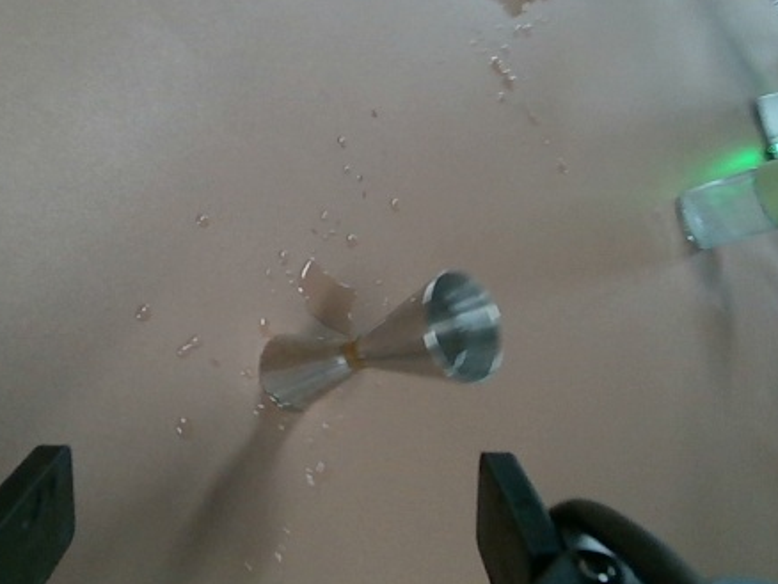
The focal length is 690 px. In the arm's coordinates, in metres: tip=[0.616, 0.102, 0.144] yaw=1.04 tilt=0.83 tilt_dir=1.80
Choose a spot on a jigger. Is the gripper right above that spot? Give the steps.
Jigger: at (443, 332)
Where the gripper would land: (60, 514)
Gap right in the picture ≈ 0.116 m
Gap up in the picture ≈ 0.069 m
Picture right, in the arm's axes = (cos(yaw), sin(yaw)) = (cos(1.04), sin(1.04)) = (0.506, 0.862)
Picture up, in the arm's axes = (-sin(yaw), cos(yaw)) = (-0.862, 0.506)
Move = gap right * picture right + gap up * picture up = 0.116 * (0.506, 0.862) + 0.069 * (-0.862, 0.506) = (-0.001, 0.135) m
New position = tip + move = (0.616, 0.102) + (-0.001, 0.135) = (0.615, 0.237) m
Distance to move = sqrt((-0.001)^2 + 0.135^2) = 0.135 m
Lined up (within 0.02 m)? 0.135 >= 0.02, so no
